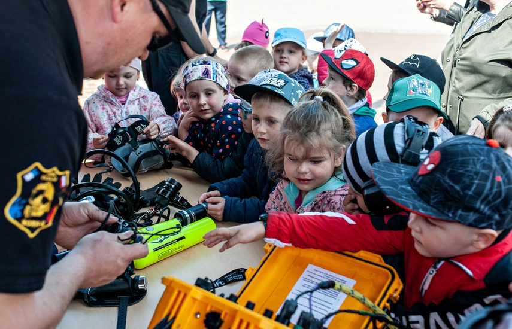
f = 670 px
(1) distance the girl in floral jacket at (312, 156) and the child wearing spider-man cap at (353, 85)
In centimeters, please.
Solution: about 69.1 cm
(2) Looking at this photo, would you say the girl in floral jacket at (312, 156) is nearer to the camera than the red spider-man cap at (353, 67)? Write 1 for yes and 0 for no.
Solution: 1
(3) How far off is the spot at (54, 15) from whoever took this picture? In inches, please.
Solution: about 52.9 in
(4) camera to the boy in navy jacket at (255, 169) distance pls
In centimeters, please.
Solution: about 213.1 cm
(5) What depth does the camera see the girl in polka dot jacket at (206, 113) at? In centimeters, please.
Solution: about 237.9 cm
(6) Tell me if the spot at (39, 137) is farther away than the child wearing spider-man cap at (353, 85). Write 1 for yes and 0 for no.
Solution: 0
